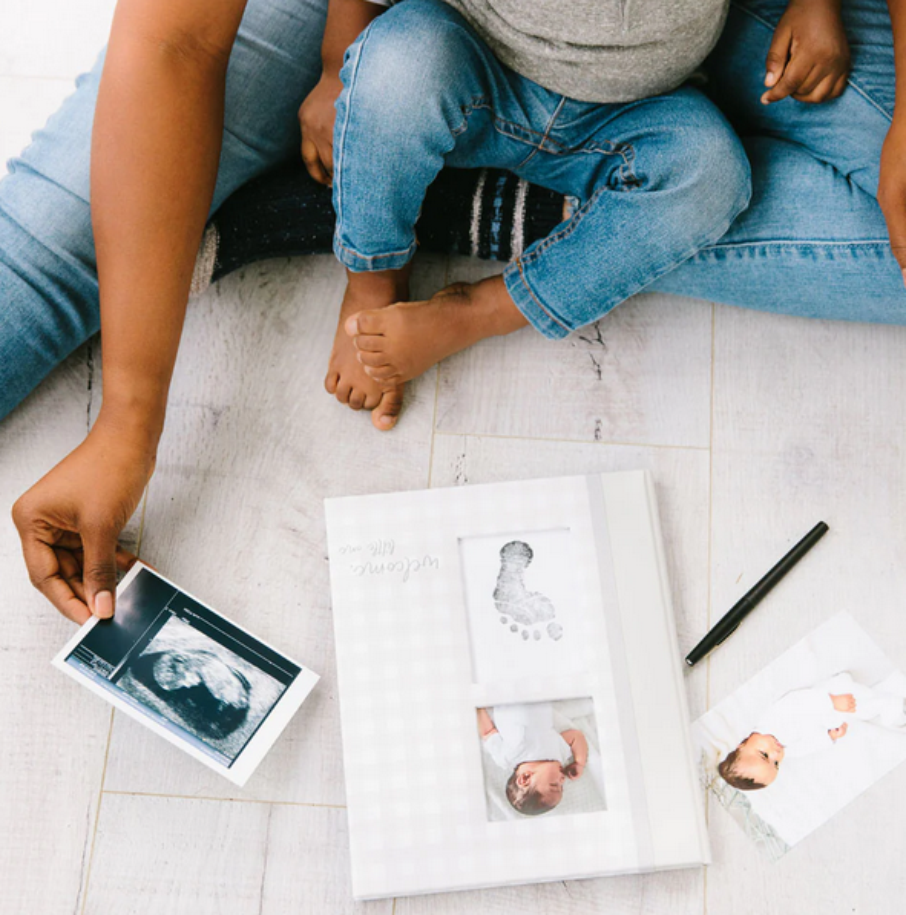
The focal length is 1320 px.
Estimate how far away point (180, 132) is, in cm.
85.3
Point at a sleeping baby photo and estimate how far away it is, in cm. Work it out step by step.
Position in the image: (540, 759)
Edge pixels: (482, 745), (600, 773)
Span in pixels = √((600 - 482)² + (773 - 745)²) = 121 px
Real span ≈ 8.3 cm
Depth = focal length · real span / span in pixels = 1320 · 8.3 / 121 = 90.5 cm
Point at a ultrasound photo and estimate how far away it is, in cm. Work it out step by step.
Position in the image: (189, 675)
Edge pixels: (91, 623), (281, 727)
Span in pixels = √((281 - 91)² + (727 - 623)²) = 217 px
Real span ≈ 14.9 cm
Depth = focal length · real span / span in pixels = 1320 · 14.9 / 217 = 90.6 cm
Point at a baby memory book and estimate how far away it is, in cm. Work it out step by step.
Position in the image: (511, 685)
Edge pixels: (477, 486), (541, 878)
Span in pixels = √((541 - 477)² + (878 - 486)²) = 397 px
Real span ≈ 27.4 cm
Depth = focal length · real span / span in pixels = 1320 · 27.4 / 397 = 91.1 cm
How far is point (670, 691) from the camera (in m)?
0.91
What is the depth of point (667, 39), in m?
0.84
